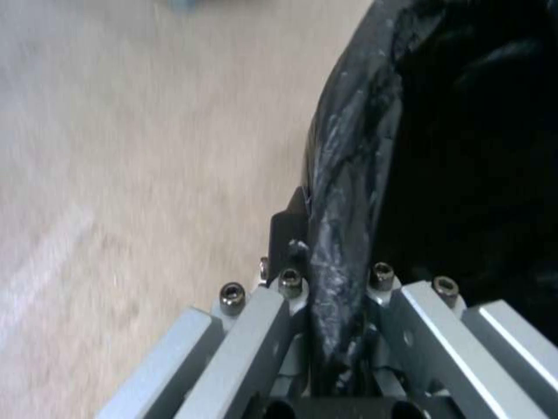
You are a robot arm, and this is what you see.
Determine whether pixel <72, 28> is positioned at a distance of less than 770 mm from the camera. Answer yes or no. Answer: yes
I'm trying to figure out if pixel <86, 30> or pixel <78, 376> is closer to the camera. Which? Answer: pixel <78, 376>
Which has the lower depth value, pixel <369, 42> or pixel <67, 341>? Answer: pixel <369, 42>
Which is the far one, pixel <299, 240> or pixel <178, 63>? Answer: pixel <178, 63>
